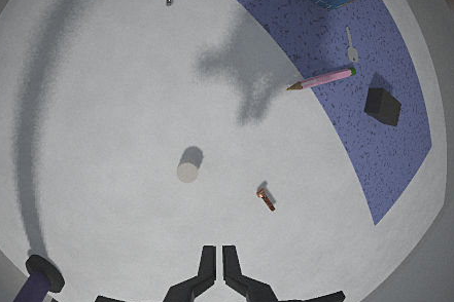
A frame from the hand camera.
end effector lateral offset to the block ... right: 20.4 centimetres
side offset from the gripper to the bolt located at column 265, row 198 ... right: 5.4 centimetres
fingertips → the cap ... 8.7 centimetres
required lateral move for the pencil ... right
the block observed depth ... 17.5 centimetres
